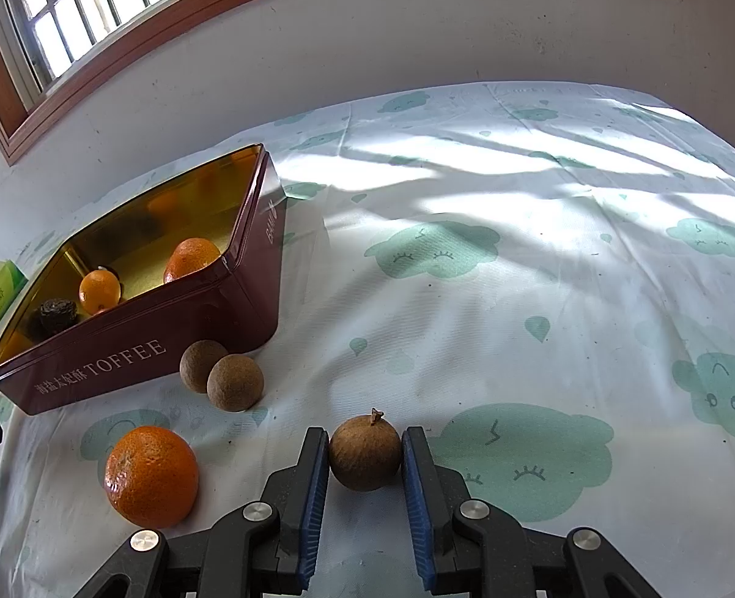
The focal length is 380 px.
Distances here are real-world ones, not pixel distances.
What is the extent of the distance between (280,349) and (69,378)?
0.141 meters

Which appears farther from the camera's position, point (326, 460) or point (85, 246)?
point (85, 246)

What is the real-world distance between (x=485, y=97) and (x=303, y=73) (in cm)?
32.2

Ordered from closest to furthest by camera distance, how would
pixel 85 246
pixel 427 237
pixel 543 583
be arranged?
pixel 543 583 < pixel 427 237 < pixel 85 246

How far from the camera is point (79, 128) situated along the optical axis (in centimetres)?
60.0

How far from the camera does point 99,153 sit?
25.49 inches

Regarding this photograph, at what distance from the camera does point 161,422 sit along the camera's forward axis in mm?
156

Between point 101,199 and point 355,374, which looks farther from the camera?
point 101,199

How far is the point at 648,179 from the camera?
217 millimetres

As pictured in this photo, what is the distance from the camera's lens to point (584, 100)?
1.198 feet

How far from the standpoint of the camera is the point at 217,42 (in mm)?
511

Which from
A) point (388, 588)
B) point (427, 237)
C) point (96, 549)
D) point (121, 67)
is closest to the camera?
point (388, 588)

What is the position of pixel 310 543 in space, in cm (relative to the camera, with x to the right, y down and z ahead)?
(-1.3, 5.3, 6.9)

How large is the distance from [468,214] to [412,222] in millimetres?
34

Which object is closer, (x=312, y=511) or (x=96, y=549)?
(x=312, y=511)

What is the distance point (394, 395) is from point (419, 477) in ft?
0.181

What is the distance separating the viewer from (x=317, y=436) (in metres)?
0.109

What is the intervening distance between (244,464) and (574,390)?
0.131 m

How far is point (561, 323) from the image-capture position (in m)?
0.146

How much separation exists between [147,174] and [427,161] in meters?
0.501

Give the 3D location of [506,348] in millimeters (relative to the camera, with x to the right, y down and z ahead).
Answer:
(56, 19, 144)

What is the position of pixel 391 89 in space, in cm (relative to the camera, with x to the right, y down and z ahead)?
(4.1, -35.6, 56.5)

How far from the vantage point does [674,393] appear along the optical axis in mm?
107
